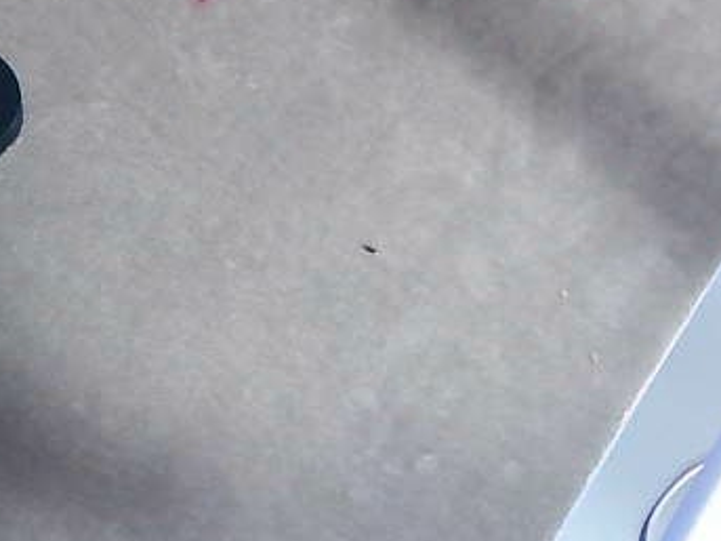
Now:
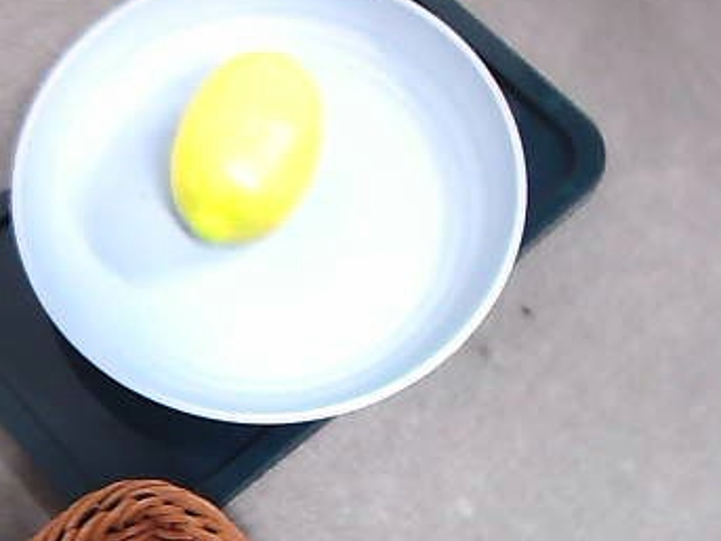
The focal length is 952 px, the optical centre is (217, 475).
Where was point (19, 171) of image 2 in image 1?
out of view
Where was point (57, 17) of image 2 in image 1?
out of view
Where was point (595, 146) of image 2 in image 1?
[10, 86]
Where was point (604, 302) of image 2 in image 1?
[41, 243]
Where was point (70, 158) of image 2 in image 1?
out of view
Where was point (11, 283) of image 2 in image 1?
out of view
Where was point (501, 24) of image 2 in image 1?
out of view
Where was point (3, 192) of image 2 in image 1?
out of view
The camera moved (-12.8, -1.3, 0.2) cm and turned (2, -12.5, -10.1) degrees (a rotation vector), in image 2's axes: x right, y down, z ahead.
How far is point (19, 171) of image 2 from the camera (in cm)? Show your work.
Match in image 1: out of view, so can't triangulate
Estimated depth ≈ 38.6 cm
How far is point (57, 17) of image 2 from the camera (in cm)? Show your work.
Match in image 1: out of view, so can't triangulate
Estimated depth ≈ 44.8 cm
